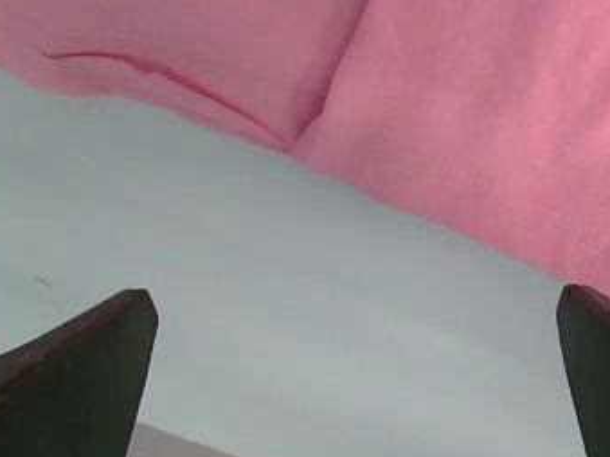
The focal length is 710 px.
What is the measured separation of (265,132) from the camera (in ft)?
0.742

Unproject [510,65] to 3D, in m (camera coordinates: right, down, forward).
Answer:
(0.057, -0.045, 0.189)

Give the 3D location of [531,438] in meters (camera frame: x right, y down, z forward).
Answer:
(0.113, 0.104, 0.341)

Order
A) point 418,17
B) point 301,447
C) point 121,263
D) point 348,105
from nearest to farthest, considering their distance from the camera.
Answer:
1. point 418,17
2. point 348,105
3. point 121,263
4. point 301,447

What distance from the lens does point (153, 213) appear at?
0.898 feet

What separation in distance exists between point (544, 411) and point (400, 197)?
155mm

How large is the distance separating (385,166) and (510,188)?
0.040 meters

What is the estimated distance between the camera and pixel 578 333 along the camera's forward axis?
0.134m

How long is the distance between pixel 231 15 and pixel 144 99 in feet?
0.157

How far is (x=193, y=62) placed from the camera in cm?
21.4

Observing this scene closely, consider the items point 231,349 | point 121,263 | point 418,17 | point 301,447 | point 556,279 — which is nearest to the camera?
point 418,17

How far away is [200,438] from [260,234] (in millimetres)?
186

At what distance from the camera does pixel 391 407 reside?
345mm

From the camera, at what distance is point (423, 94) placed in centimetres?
20.1

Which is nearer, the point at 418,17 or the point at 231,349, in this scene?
the point at 418,17

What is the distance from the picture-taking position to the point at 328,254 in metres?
0.271

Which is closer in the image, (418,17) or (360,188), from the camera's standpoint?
(418,17)

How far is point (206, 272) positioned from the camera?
29.5 centimetres

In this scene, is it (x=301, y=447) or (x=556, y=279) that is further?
(x=301, y=447)

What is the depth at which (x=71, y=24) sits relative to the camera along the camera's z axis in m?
0.214

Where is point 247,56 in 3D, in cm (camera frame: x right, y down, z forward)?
(-1.7, -5.1, 20.8)

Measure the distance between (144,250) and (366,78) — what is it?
134 mm

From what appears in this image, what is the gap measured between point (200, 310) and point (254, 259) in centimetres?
4.9
